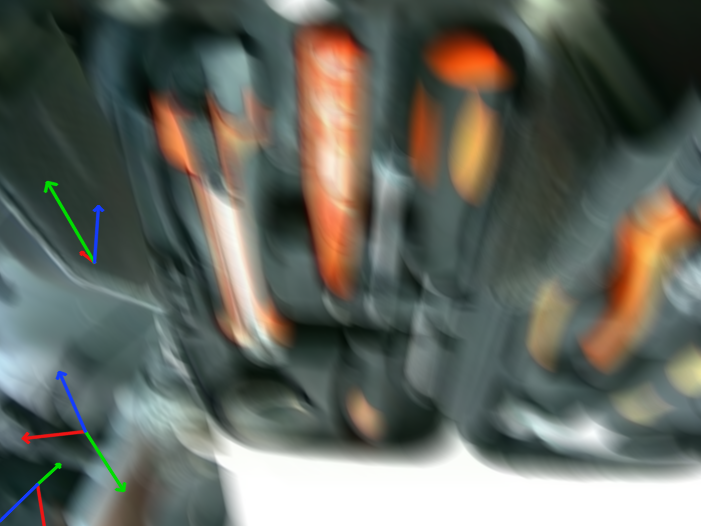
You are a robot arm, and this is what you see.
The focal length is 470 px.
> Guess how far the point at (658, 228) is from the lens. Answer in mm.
~157 millimetres.
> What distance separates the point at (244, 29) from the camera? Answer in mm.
~140 millimetres.
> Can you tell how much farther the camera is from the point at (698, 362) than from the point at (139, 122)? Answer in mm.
~42 millimetres.
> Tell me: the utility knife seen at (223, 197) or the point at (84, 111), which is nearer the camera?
The point at (84, 111).
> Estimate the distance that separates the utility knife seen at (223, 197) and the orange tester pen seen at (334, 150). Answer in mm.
~47 millimetres.
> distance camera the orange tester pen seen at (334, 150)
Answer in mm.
~158 millimetres.
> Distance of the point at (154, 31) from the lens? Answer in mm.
~143 millimetres.
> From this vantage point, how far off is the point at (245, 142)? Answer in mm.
~160 millimetres.
